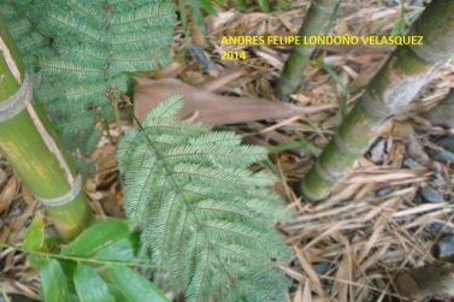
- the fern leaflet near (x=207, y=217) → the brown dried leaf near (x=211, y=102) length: 36.6 centimeters
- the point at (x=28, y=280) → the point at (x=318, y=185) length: 45.8 centimeters
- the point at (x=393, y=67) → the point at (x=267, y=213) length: 22.7 centimeters
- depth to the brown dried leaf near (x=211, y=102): 121.6 centimeters
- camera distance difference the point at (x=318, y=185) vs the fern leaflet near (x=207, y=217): 22.3 centimeters
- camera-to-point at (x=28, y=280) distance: 111.5 centimeters
